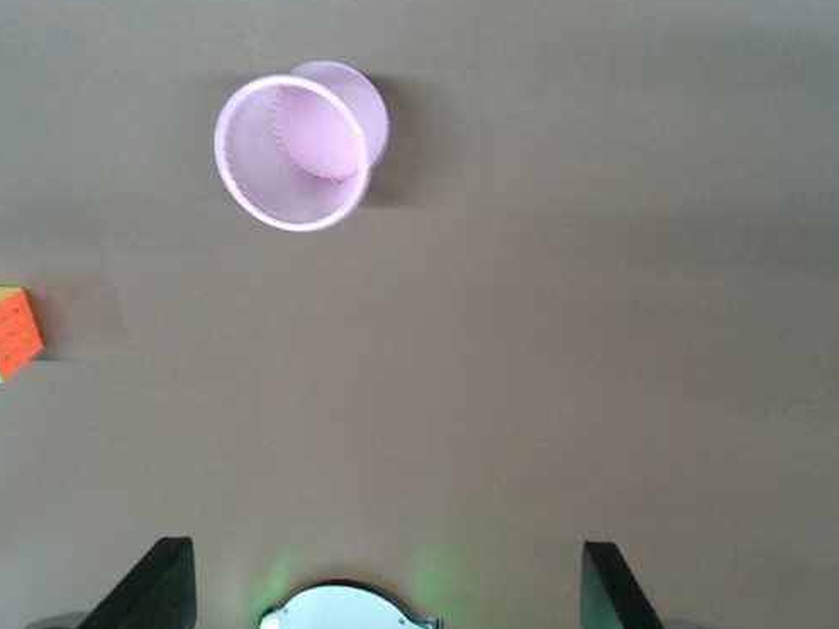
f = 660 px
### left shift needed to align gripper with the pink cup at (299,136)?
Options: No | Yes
Yes

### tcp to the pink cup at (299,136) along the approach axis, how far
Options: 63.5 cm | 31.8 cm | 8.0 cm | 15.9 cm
31.8 cm

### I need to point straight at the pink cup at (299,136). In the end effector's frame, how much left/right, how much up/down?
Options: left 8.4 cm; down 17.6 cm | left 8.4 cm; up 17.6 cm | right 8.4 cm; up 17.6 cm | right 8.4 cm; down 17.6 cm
left 8.4 cm; up 17.6 cm

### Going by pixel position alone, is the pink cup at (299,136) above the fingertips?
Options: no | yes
yes

